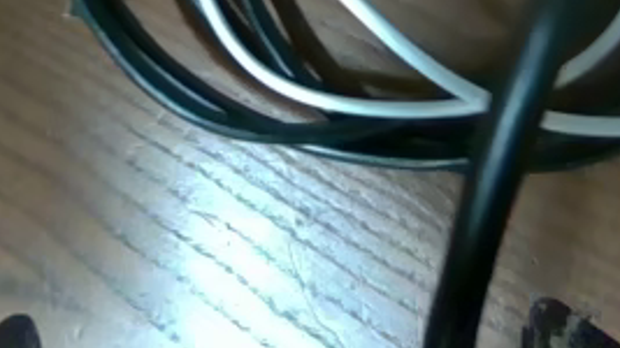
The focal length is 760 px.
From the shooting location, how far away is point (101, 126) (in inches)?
6.81

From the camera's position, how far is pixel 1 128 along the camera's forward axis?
7.05 inches

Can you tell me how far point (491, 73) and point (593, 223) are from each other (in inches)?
1.40

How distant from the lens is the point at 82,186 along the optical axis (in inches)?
6.95

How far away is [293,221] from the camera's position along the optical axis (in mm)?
167

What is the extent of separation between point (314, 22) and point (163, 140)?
0.144ft

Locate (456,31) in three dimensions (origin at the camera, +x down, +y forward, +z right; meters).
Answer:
(-0.029, 0.152, 0.029)

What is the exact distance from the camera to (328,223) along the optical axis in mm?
165

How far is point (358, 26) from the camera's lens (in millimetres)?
156

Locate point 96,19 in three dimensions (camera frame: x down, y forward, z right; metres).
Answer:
(-0.032, 0.151, -0.044)

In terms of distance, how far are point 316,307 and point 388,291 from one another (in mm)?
16

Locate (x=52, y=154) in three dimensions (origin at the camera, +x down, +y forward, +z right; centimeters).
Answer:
(-0.5, 17.7, -6.2)

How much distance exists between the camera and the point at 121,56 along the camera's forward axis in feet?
0.513

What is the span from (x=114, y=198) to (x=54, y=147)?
0.064ft

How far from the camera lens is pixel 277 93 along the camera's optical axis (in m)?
0.163

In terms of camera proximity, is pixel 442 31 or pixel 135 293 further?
pixel 135 293

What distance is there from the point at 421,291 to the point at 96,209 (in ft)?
0.252

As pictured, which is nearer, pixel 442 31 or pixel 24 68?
pixel 442 31

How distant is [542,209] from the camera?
155 mm
